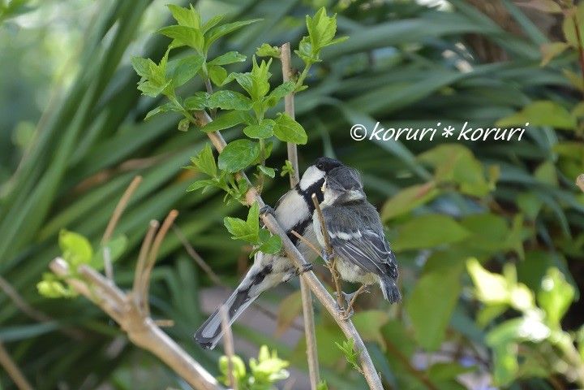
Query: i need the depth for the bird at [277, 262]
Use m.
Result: roughly 0.833 meters
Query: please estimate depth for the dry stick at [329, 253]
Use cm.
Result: roughly 73.8 centimeters
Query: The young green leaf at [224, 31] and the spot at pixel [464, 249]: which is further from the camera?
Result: the spot at pixel [464, 249]
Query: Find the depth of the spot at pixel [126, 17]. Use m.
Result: roughly 1.214 meters
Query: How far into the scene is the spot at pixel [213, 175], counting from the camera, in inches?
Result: roughly 28.6 inches
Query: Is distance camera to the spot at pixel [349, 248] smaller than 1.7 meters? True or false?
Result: true
